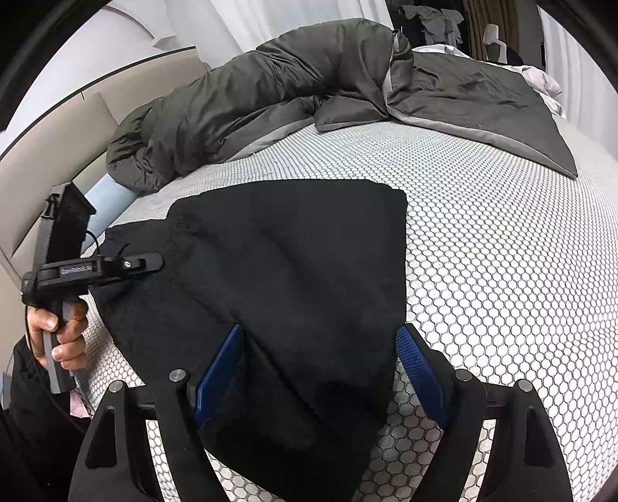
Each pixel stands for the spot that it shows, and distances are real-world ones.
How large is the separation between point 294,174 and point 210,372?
0.35m

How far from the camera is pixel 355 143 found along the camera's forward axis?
1.306 feet

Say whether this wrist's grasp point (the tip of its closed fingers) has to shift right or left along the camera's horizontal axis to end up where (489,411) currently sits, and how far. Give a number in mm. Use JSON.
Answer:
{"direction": "right", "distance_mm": 55}

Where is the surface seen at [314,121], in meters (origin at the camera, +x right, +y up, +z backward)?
(-0.007, 0.380, -0.551)

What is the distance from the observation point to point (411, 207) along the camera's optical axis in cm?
23.1

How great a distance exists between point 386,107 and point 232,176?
37.8 cm

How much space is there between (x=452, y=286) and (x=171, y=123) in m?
0.71

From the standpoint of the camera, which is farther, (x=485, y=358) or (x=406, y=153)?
(x=406, y=153)

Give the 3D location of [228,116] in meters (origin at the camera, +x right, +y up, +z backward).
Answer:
(-0.226, 0.375, -0.485)

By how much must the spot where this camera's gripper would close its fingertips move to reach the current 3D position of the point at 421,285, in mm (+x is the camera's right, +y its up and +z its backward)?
(77, 21, -37)

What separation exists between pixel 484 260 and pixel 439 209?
79 millimetres

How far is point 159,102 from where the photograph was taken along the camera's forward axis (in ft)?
1.63

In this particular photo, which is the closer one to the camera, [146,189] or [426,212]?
[426,212]

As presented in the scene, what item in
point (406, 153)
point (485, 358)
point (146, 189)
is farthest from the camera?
point (146, 189)

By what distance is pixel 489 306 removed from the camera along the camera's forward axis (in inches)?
5.37

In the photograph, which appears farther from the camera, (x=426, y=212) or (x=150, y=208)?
(x=150, y=208)

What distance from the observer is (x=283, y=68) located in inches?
18.22

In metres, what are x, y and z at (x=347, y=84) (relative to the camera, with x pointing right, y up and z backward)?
(0.074, 0.440, -0.455)

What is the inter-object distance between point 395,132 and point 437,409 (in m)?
0.47

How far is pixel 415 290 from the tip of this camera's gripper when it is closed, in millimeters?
81

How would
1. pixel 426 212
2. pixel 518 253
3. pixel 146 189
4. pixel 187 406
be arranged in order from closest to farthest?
pixel 187 406, pixel 518 253, pixel 426 212, pixel 146 189

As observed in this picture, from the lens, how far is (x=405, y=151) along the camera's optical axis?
0.33 meters

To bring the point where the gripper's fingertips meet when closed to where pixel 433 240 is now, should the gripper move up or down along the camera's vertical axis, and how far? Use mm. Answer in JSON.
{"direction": "up", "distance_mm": 58}

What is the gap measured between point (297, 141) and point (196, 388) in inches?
20.92

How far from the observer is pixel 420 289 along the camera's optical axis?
0.537 feet

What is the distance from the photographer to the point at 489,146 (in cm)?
29.4

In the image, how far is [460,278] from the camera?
159 millimetres
